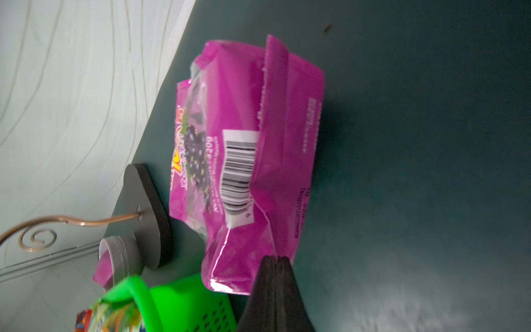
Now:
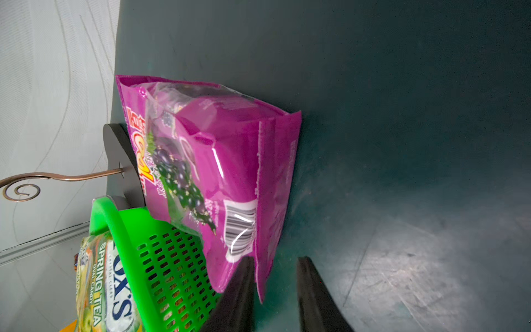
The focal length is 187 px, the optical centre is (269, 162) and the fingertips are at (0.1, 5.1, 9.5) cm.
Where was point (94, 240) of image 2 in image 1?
[114, 317]
